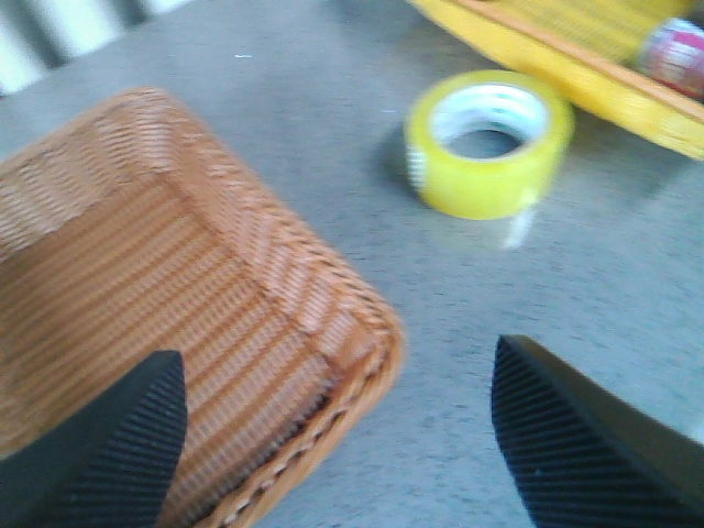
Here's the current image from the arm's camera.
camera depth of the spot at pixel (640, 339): 34 centimetres
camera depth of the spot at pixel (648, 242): 37 centimetres
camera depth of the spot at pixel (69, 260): 42 centimetres
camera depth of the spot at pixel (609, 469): 7 centimetres
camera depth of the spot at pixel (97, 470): 7 centimetres
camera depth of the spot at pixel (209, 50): 58 centimetres
